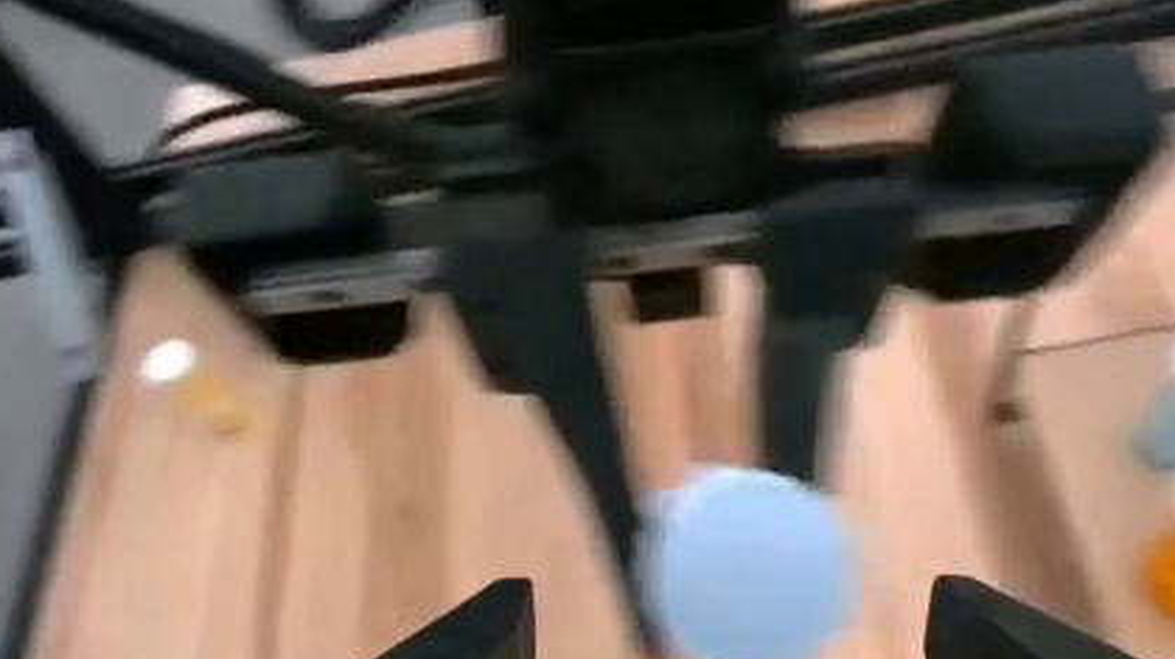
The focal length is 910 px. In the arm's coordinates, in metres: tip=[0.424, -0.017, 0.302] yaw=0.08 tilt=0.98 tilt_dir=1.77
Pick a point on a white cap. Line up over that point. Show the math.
White cap: pixel (750, 570)
Where the gripper would land: (741, 631)
Gap right in the picture ≈ 0.002 m
Gap up in the picture ≈ 0.007 m
Picture right, in the arm's axes = (cos(yaw), sin(yaw)) = (cos(0.08), sin(0.08)) = (0.997, 0.080)
Picture up, in the arm's axes = (-sin(yaw), cos(yaw)) = (-0.080, 0.997)
Move = gap right × picture right + gap up × picture up = 0.002 × (0.997, 0.080) + 0.007 × (-0.080, 0.997) = (0.001, 0.007) m
Target = tip + move = (0.424, -0.017) + (0.001, 0.007) = (0.425, -0.010) m
Length of the move = √(0.001² + 0.007²) = 0.007 m
Already lined up (within 0.02 m)? 0.007 < 0.02, so yes
